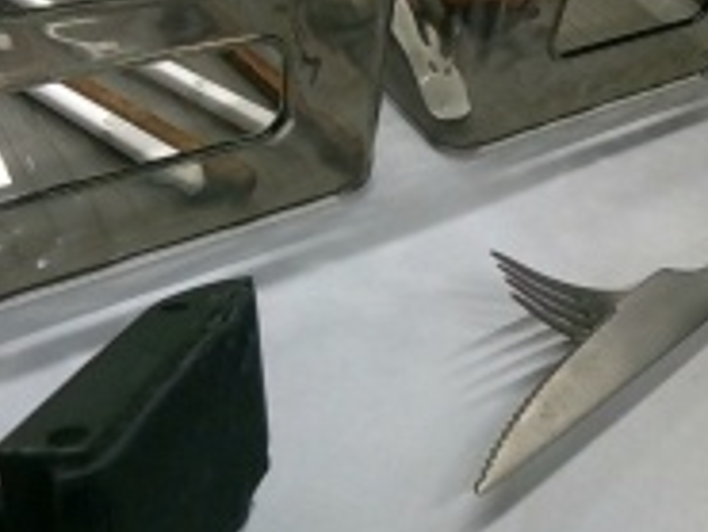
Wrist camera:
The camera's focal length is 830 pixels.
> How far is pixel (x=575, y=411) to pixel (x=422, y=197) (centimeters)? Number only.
9.3
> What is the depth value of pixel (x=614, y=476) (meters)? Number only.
0.198
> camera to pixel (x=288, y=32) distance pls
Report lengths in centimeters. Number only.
20.7
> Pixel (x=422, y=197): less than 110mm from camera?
No
